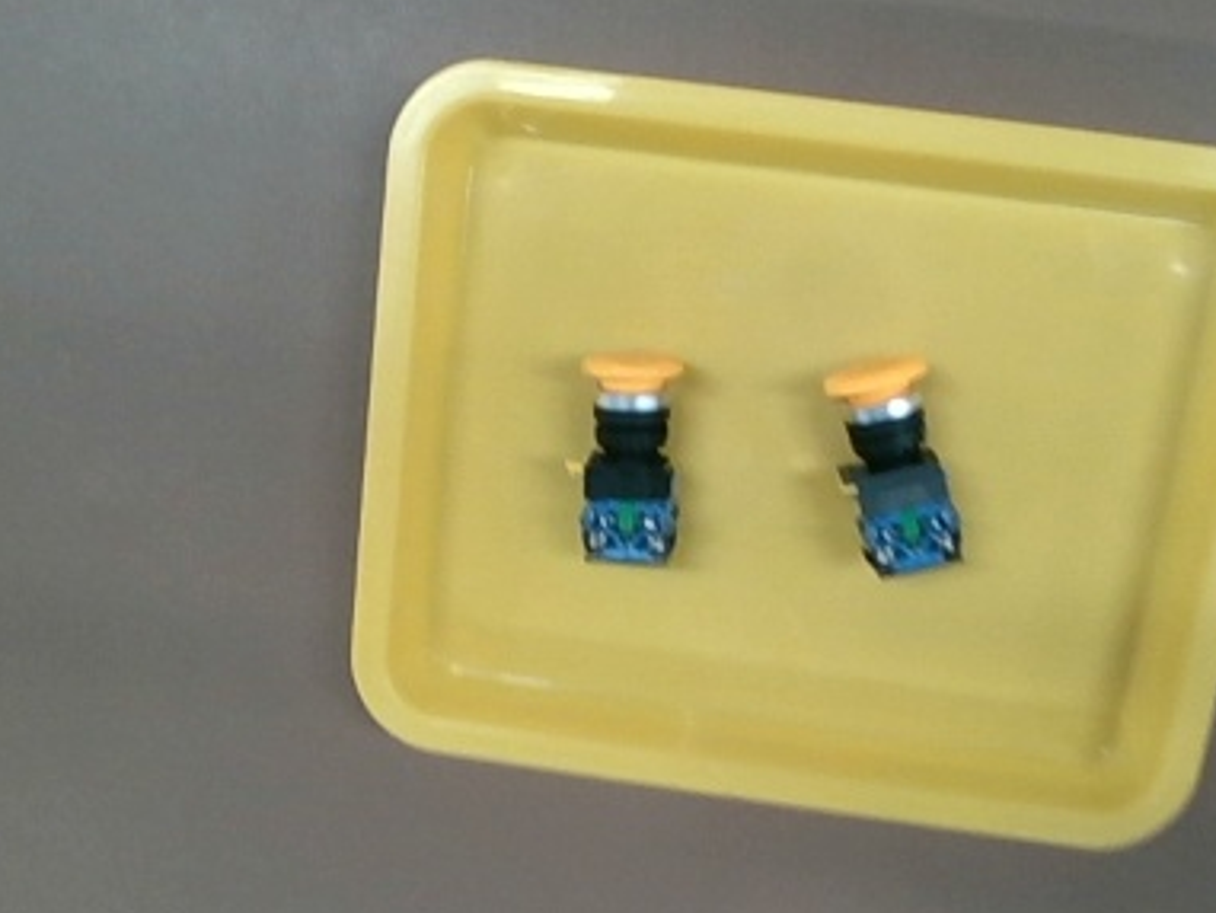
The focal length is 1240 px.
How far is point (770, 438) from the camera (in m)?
0.49
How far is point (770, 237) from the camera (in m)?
0.47
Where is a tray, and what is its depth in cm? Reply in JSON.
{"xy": [1102, 292], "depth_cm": 46.3}
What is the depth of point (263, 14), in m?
0.47
